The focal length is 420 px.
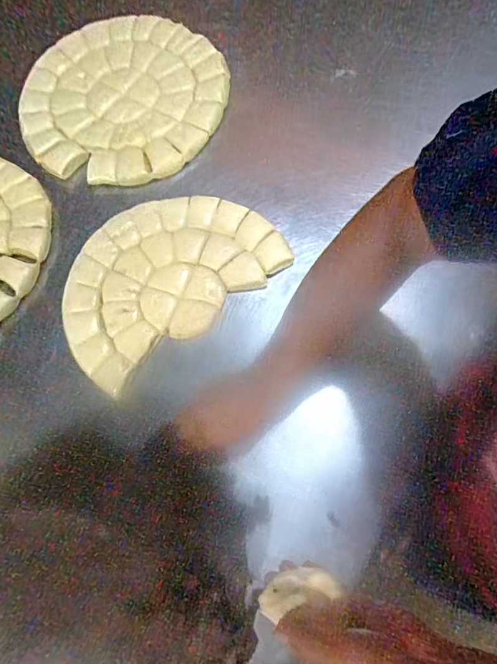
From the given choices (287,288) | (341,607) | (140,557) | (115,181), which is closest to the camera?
(341,607)

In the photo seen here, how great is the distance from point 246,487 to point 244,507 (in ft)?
0.082

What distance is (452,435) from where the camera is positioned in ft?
1.625

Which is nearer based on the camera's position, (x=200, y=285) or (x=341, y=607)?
(x=341, y=607)

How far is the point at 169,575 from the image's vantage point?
480 mm

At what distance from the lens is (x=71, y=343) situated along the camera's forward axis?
0.586 m

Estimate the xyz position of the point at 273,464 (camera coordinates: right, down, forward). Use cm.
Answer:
(3.4, 17.7, 54.2)

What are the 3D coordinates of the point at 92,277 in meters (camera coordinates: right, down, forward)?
(-0.223, -0.075, 0.611)

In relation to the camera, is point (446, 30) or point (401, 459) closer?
point (446, 30)

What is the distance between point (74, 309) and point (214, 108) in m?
0.386

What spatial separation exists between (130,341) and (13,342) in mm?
169

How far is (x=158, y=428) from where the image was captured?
0.557 m

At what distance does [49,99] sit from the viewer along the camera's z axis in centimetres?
70.7

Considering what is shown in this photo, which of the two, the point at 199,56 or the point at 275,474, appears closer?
the point at 275,474

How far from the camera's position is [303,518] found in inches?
20.51

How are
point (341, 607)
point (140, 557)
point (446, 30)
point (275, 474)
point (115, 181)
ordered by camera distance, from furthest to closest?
point (115, 181) → point (275, 474) → point (140, 557) → point (446, 30) → point (341, 607)

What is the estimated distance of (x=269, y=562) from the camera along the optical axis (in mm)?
500

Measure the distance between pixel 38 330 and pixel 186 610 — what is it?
41.5 centimetres

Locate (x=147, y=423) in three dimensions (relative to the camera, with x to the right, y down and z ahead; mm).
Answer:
(-135, 125, 557)

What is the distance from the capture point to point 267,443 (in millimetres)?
546

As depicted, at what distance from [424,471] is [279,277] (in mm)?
320

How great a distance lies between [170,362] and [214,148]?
0.338 meters

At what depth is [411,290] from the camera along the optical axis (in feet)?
1.893
